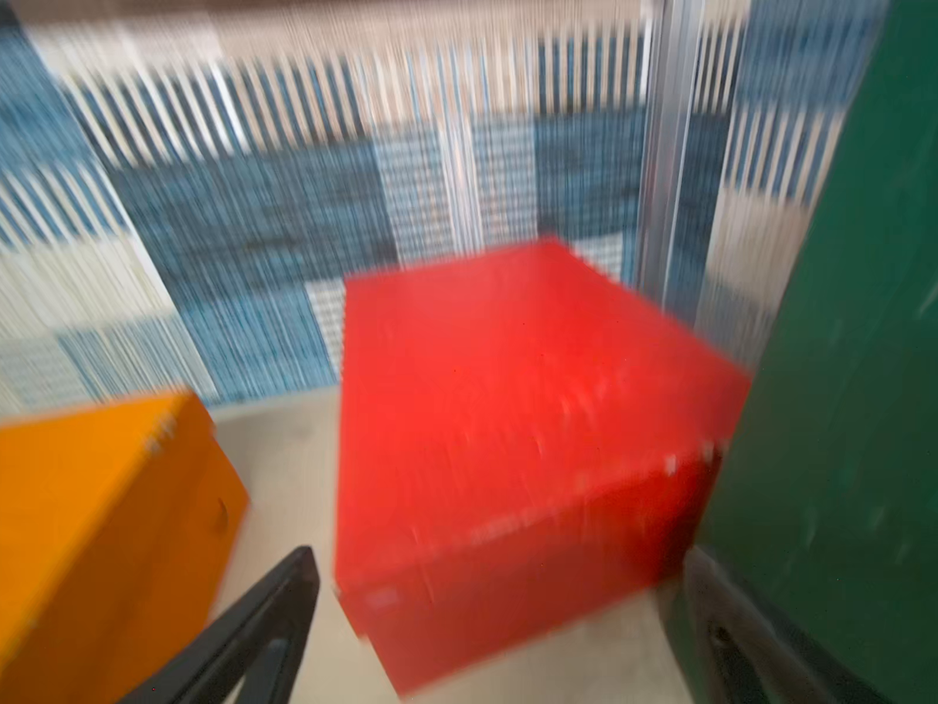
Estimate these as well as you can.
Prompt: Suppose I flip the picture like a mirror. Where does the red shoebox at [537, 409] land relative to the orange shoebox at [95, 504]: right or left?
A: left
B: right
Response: A

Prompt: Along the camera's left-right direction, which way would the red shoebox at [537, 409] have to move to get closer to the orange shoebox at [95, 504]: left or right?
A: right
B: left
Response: B

